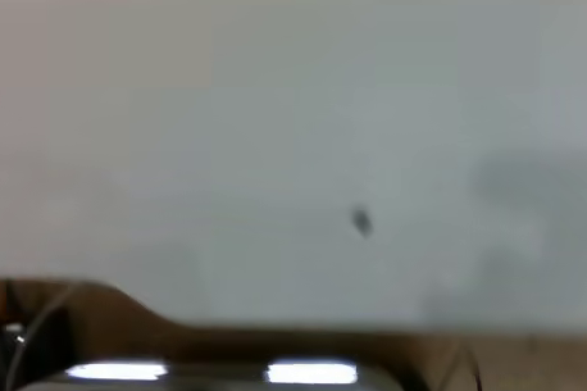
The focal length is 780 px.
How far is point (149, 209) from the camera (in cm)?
44.6
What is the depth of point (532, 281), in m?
0.43
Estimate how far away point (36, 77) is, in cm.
44.4
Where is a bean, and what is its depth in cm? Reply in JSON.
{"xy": [360, 222], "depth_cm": 43.8}
